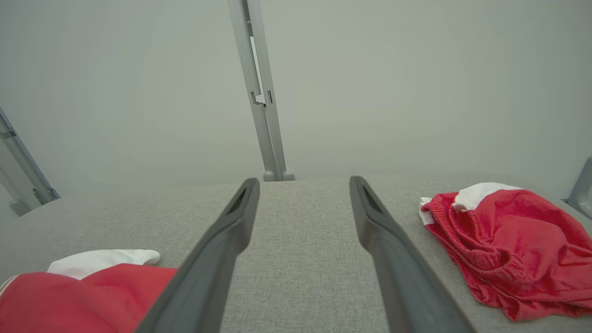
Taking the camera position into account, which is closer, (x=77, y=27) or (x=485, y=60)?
(x=485, y=60)

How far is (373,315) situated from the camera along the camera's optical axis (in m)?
0.203

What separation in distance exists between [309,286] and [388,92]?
54.9 cm

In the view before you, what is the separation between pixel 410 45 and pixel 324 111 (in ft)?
0.869

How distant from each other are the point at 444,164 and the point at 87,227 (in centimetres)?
87.2

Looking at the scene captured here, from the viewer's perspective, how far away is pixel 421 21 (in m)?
0.531

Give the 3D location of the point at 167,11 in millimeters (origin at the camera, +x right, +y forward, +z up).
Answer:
(-345, 600, 416)

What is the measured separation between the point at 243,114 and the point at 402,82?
1.515 feet

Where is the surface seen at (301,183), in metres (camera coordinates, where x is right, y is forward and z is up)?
(0.012, 0.443, -0.036)

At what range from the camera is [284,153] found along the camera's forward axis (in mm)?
742

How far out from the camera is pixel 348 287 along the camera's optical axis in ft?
0.752

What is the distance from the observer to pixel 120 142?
0.811 meters

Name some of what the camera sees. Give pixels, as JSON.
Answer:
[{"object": "crumpled garment", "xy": [508, 249]}]

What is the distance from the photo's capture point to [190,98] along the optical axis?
27.70 inches

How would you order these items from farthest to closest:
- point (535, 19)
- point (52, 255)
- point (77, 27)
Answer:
point (77, 27) > point (535, 19) > point (52, 255)

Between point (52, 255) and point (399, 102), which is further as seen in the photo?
point (399, 102)

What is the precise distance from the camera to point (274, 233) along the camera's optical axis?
31.1 cm

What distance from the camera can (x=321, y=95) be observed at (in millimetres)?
639
